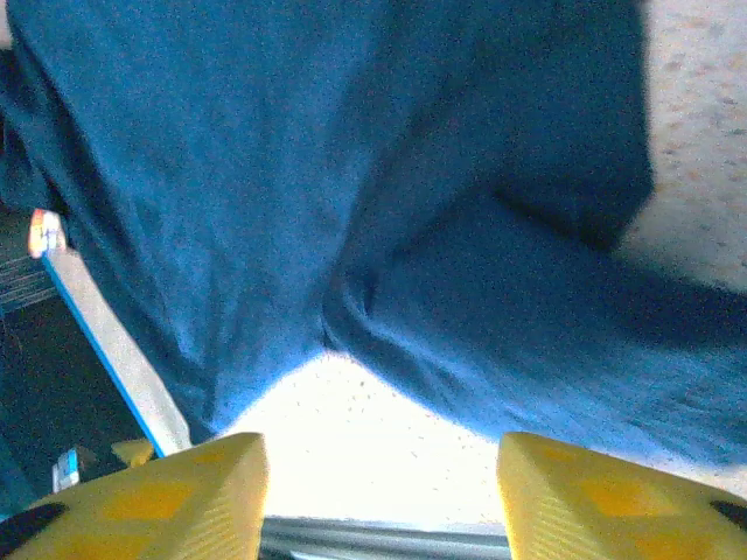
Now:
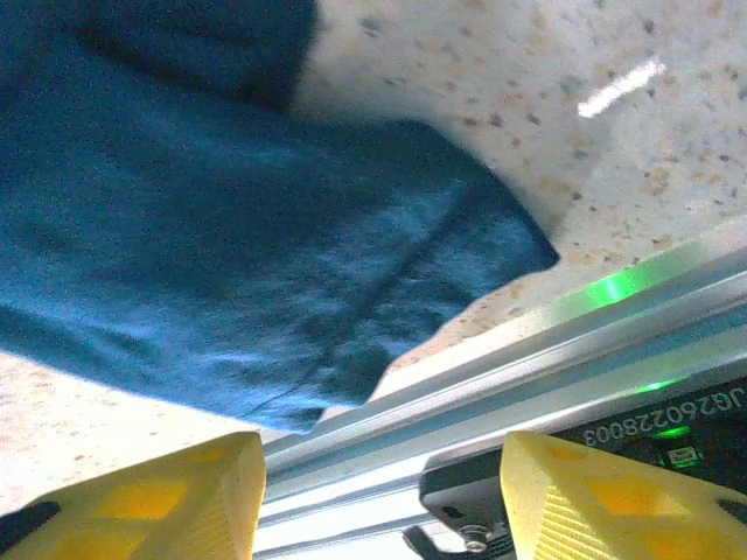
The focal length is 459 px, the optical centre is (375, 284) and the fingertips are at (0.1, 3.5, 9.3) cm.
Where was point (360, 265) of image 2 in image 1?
[635, 385]
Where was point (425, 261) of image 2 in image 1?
[711, 397]
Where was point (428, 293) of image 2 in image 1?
[714, 425]
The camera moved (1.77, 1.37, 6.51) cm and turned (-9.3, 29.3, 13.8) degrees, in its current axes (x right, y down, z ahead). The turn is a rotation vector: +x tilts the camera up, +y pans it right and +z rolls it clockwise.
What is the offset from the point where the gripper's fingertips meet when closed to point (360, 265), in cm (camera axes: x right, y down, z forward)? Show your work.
Same point in image 1: (635, 385)
Lens distortion: too large to triangulate
Depth ≈ 11.6 cm
Right of the camera = (x − centre x) × depth / focal length = (360 − 375) × 11.6 / 459 = -0.4 cm
Down from the camera = (y − centre y) × depth / focal length = (265 − 284) × 11.6 / 459 = -0.5 cm
Offset = (right, down, depth) − fingertips = (-0.4, -0.5, 11.6) − (0.1, 3.5, 9.3) = (-0.5, -4.0, 2.3) cm
Between the fingers? no
